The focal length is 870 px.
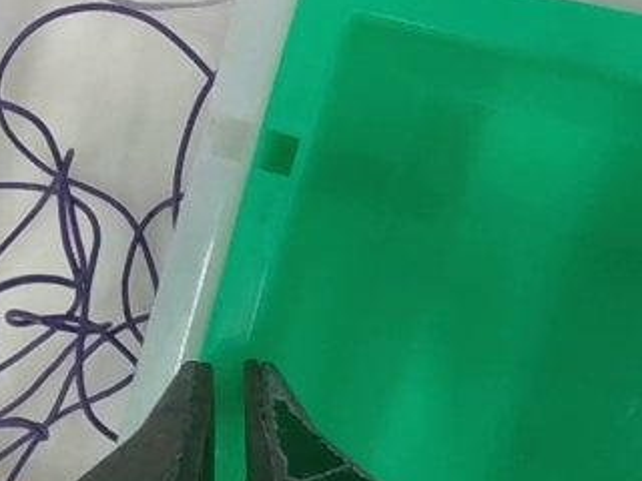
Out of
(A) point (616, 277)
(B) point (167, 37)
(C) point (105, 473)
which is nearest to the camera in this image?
(C) point (105, 473)

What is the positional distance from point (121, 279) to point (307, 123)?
0.363ft

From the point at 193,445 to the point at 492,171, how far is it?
11.9cm

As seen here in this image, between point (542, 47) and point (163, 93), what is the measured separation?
0.123 metres

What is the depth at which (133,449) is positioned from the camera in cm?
9.9

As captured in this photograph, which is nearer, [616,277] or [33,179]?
[616,277]

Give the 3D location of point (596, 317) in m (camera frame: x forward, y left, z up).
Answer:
(0.204, -0.062, -0.018)

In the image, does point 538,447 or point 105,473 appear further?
point 538,447

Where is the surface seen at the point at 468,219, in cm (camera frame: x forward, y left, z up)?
(20.4, -3.3, 0.5)

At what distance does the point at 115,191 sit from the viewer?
0.243m

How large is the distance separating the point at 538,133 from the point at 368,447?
8.4 cm

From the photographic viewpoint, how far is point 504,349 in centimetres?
20.9

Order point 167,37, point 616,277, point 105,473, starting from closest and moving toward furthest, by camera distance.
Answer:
point 105,473, point 616,277, point 167,37

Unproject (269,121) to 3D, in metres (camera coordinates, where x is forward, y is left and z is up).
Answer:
(0.151, 0.009, 0.021)

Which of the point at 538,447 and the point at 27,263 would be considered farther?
the point at 27,263

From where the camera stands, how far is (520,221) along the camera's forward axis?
20.2cm

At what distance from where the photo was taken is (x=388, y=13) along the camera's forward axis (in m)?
0.148

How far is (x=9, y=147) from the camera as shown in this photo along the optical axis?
0.252m

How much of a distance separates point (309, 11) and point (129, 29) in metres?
0.107

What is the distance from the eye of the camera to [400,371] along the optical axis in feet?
0.697

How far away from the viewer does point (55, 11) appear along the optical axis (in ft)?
0.814

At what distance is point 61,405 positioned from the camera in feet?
0.810

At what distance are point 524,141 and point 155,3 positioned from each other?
109 millimetres
